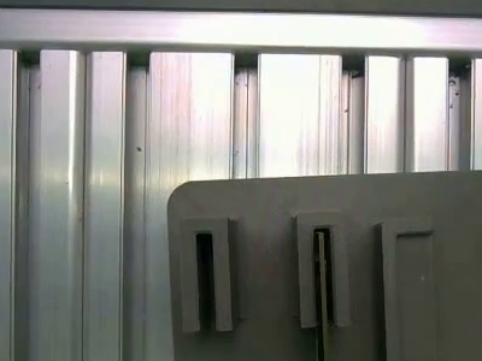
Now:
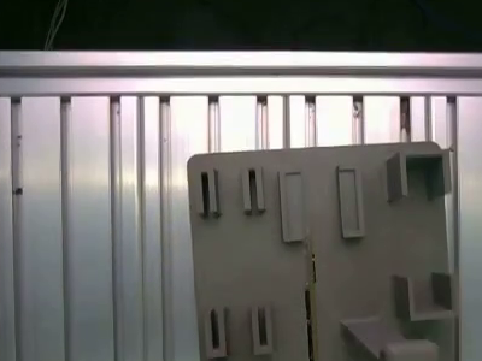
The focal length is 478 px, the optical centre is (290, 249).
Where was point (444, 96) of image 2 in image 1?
out of view
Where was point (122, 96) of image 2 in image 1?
[44, 50]
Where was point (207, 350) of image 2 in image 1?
out of view
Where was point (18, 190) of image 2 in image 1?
out of view
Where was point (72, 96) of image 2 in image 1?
out of view
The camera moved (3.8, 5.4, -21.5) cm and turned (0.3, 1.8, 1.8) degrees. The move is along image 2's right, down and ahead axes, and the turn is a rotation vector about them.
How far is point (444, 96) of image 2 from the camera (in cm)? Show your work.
Same point in image 1: out of view, so can't triangulate
Estimated depth: about 39.9 cm
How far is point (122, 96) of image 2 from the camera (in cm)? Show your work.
Same point in image 1: (44, 50)
Lens distortion: small
With the camera's turn undone = (44, 50) rotated by (-0.3, -1.8, -1.8) degrees = (19, 58)
Disparity in x = 19 - 122 = -103 px
Pixels from centre = 19 - 290 = -271 px
Depth = (focal length * move right - pixels from centre * move ahead) / disparity = (478 * 3.8 - (-271) * (-21.5)) / (-103) = (1816.4 - 5826.5) / (-103) = -4010.1 / (-103) = 38.9 cm
